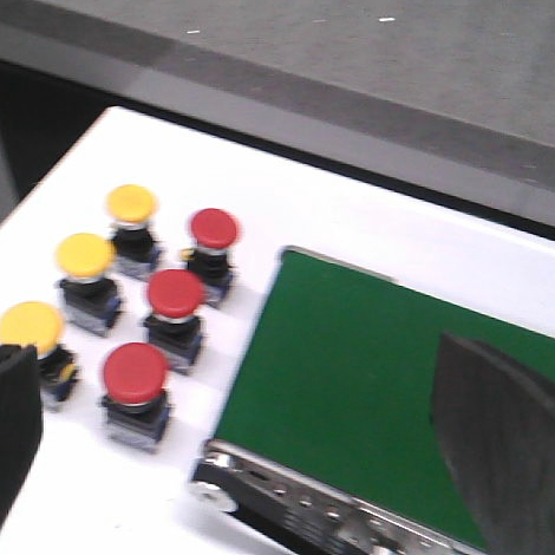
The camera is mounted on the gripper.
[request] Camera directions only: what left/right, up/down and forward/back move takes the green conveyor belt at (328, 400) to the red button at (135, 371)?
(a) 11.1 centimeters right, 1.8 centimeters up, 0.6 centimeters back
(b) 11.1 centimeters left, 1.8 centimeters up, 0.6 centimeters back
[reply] b
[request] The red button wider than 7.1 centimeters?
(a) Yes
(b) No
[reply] b
